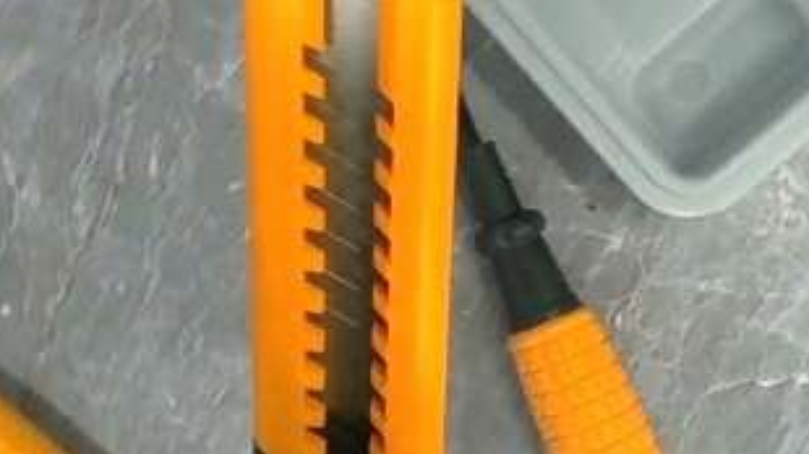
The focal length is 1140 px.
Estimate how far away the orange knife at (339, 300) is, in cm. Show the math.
Actual size ≈ 2.3 cm
Edge pixels: (251, 300), (450, 300)
Apparent size = 450 - 251 = 199 px
Depth = focal length × actual size / apparent size = 1140 × 2.3 / 199 = 13.2 cm
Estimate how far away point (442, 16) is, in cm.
11.7
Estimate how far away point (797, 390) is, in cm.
25.6
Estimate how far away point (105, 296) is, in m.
0.268
